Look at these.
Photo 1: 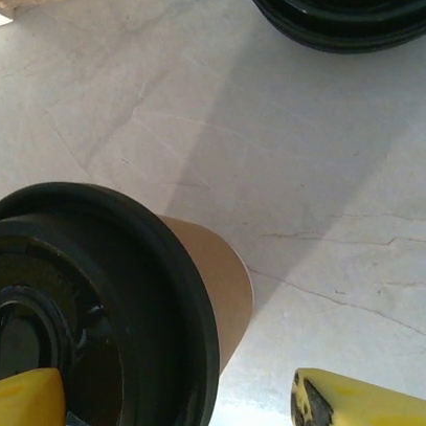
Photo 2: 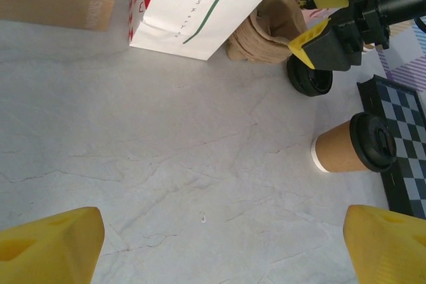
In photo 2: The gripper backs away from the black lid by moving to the left.
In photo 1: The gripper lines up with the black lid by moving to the left.
